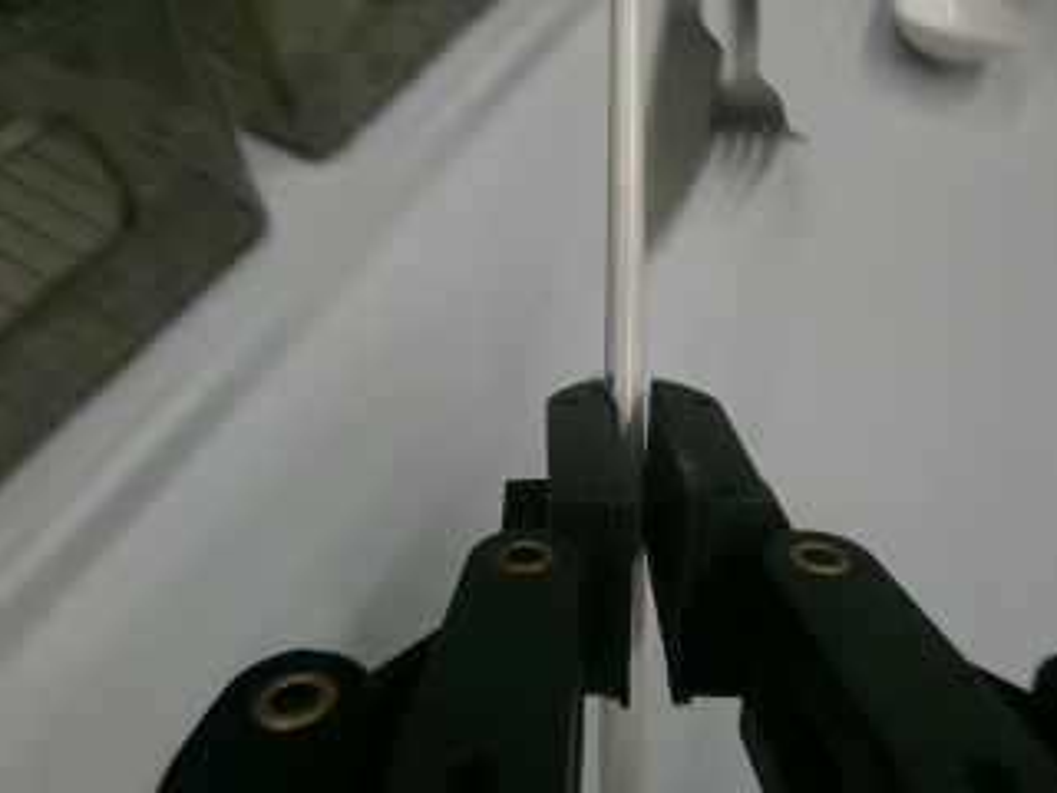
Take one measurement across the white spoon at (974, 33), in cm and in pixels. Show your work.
Actual span ≈ 4.1 cm
Edge pixels: (906, 33), (1035, 33)
Span in the image = 1035 − 906 = 129 px
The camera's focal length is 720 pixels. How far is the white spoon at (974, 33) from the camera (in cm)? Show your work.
Depth = focal length × actual span ÷ span in the image = 720 × 4.1 ÷ 129 = 22.9 cm
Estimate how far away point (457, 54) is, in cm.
24.6
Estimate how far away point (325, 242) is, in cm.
20.5
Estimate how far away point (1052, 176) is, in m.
0.226
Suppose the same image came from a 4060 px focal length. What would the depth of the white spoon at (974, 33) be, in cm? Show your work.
Depth = focal length × actual span ÷ span in the image = 4060 × 4.1 ÷ 129 = 129.0 cm
